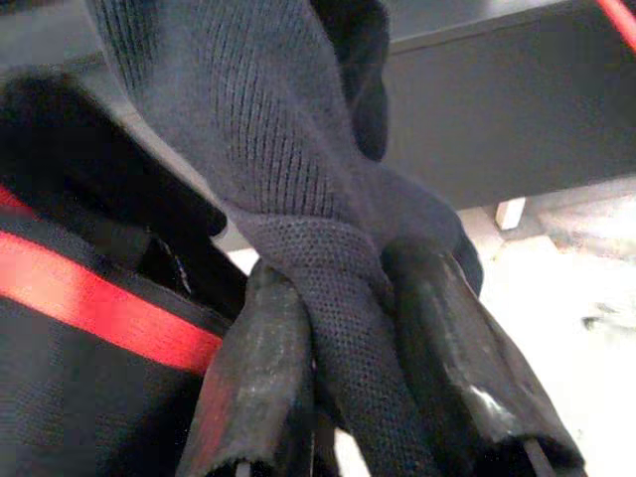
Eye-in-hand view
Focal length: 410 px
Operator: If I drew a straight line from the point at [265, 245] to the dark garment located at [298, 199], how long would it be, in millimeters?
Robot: roughly 10 mm
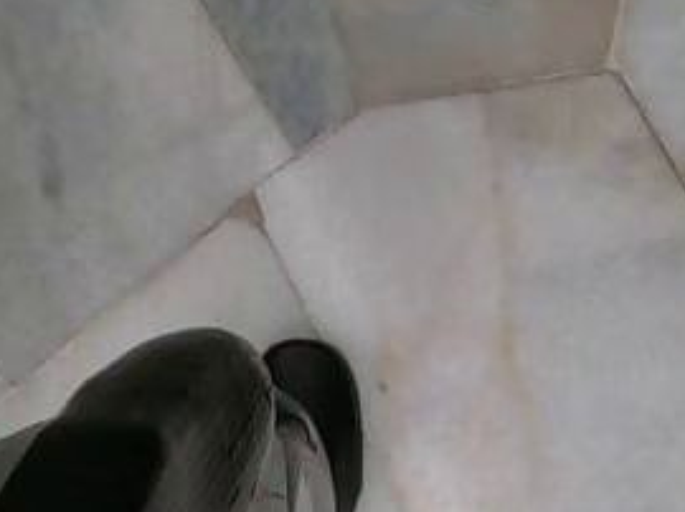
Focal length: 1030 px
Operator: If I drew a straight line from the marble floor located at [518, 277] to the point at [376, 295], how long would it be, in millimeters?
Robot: roughly 87 mm
